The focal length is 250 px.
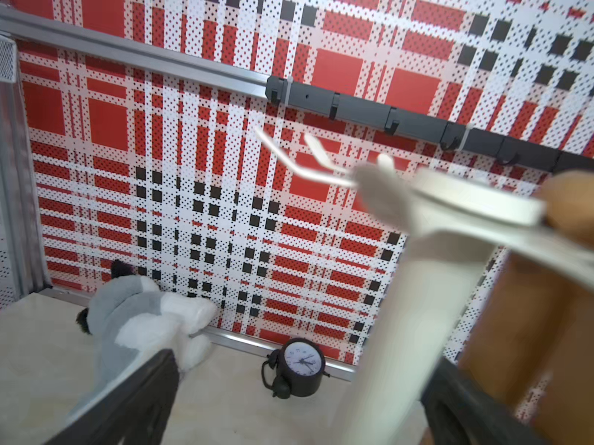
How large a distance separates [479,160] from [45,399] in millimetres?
719

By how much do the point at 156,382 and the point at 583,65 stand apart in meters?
0.56

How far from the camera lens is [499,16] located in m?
0.33

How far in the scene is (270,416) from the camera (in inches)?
15.73

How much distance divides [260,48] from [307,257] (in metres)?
0.34

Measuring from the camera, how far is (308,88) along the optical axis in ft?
1.14

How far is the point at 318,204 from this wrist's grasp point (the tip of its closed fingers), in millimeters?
365

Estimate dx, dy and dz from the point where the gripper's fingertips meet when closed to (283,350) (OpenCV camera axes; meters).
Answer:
(-0.025, 0.175, 0.373)

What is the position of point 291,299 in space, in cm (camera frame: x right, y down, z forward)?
(-1.2, 15.2, 53.2)

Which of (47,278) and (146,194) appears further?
(47,278)

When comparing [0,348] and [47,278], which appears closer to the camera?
[0,348]

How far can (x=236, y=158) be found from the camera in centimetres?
43.2

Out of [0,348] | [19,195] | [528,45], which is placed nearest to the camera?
[528,45]

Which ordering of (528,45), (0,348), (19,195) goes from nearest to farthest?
(528,45)
(0,348)
(19,195)

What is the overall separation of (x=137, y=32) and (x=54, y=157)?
272 millimetres

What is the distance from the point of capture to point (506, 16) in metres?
0.33

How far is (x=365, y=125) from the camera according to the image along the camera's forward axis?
0.36 m

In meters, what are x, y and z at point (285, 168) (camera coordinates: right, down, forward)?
(-0.019, -0.087, 0.432)

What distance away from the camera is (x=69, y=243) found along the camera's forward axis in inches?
20.51

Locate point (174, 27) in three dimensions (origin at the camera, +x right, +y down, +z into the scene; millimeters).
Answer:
(-183, -273, 370)

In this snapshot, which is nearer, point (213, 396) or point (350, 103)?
point (350, 103)

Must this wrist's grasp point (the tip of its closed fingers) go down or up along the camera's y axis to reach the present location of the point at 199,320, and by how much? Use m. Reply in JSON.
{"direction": "down", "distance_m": 0.098}

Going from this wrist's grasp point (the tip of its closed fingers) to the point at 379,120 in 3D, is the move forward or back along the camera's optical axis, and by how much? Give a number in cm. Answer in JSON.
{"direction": "forward", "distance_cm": 25.6}

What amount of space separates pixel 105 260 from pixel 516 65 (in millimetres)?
785

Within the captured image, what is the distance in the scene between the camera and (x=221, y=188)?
45.6cm

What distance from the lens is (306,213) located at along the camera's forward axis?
45.9 centimetres

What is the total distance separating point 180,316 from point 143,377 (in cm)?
34.5
